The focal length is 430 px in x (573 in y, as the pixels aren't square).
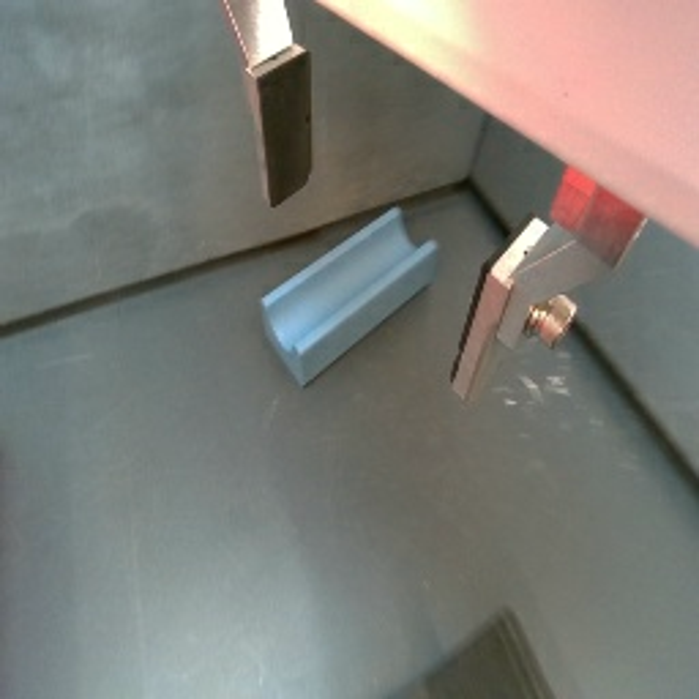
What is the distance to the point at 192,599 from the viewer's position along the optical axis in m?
0.18

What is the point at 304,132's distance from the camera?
0.15 meters

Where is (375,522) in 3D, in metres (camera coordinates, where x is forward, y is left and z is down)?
(0.196, -0.016, 0.059)

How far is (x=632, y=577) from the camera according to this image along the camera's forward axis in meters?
0.18

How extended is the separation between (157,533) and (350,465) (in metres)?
0.09

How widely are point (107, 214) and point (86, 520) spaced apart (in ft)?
0.44

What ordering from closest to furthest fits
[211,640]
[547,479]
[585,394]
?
[211,640]
[547,479]
[585,394]

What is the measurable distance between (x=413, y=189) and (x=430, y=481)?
0.16 meters

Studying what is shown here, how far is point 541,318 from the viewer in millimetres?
99

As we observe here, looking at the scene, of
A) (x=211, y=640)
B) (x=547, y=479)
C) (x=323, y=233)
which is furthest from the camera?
(x=323, y=233)

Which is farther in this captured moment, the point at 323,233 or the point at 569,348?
the point at 323,233

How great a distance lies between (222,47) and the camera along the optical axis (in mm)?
259

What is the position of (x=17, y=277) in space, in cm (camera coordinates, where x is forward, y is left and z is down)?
(24.5, 18.7, -3.3)

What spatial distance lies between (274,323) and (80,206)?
5.07 inches

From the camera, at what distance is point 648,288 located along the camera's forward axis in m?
0.22

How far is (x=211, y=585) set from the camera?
0.600 ft

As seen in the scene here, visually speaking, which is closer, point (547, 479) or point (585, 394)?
point (547, 479)

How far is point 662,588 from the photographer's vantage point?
0.18 m

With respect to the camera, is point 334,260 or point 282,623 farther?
point 334,260

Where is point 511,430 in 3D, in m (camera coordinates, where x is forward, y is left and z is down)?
(0.220, -0.088, 0.030)

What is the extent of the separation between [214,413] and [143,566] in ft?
0.21

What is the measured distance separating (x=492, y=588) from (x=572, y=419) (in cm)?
8.5

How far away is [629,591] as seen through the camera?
181 millimetres
